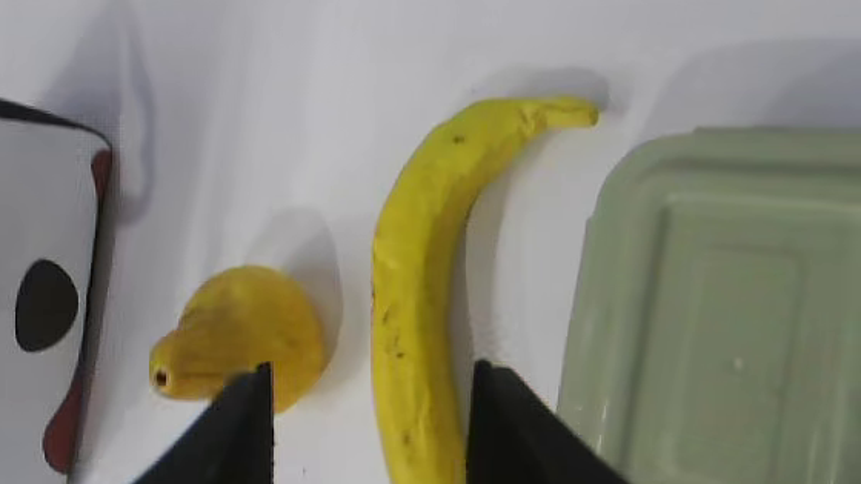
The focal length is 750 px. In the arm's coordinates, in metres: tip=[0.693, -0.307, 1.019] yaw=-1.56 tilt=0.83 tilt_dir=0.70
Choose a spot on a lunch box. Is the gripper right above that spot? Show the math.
Lunch box: pixel (717, 420)
Going straight down, the gripper lands at: (619, 404)
Error right in the picture: about 0.029 m
Error up in the picture: about -0.005 m
Picture right, in the arm's axes = (cos(yaw), sin(yaw)) = (cos(-1.56), sin(-1.56)) = (0.011, -1.000)
Picture up, in the arm's axes = (-sin(yaw), cos(yaw)) = (1.000, 0.011)
Move = error right * picture right + error up * picture up = 0.029 * (0.011, -1.000) + (-0.005) * (1.000, 0.011) = (-0.005, -0.029) m
New position = tip + move = (0.693, -0.307) + (-0.005, -0.029) = (0.688, -0.336) m
Distance to move = sqrt((-0.005)^2 + (-0.029)^2) = 0.029 m
Lined up (within 0.02 m)? 0.029 >= 0.02, so no
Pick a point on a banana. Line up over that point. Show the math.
Banana: pixel (429, 326)
Going straight down, the gripper lands at: (619, 404)
Error right in the picture: about -0.087 m
Error up in the picture: about 0.032 m
Picture right, in the arm's axes = (cos(yaw), sin(yaw)) = (cos(-1.56), sin(-1.56)) = (0.011, -1.000)
Picture up, in the arm's axes = (-sin(yaw), cos(yaw)) = (1.000, 0.011)
Move = error right * picture right + error up * picture up = -0.087 * (0.011, -1.000) + 0.032 * (1.000, 0.011) = (0.031, 0.087) m
New position = tip + move = (0.693, -0.307) + (0.031, 0.087) = (0.724, -0.220) m
Distance to move = sqrt(0.031^2 + 0.087^2) = 0.092 m
Lined up to begin with (within 0.02 m)? 0.092 >= 0.02, so no
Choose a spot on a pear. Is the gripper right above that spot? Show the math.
Pear: pixel (242, 338)
Going straight down, the gripper lands at: (619, 404)
Error right in the picture: about -0.170 m
Error up in the picture: about 0.030 m
Picture right, in the arm's axes = (cos(yaw), sin(yaw)) = (cos(-1.56), sin(-1.56)) = (0.011, -1.000)
Picture up, in the arm's axes = (-sin(yaw), cos(yaw)) = (1.000, 0.011)
Move = error right * picture right + error up * picture up = -0.170 * (0.011, -1.000) + 0.030 * (1.000, 0.011) = (0.028, 0.170) m
New position = tip + move = (0.693, -0.307) + (0.028, 0.170) = (0.721, -0.137) m
Distance to move = sqrt(0.028^2 + 0.170^2) = 0.172 m
Lined up (within 0.02 m)? 0.172 >= 0.02, so no
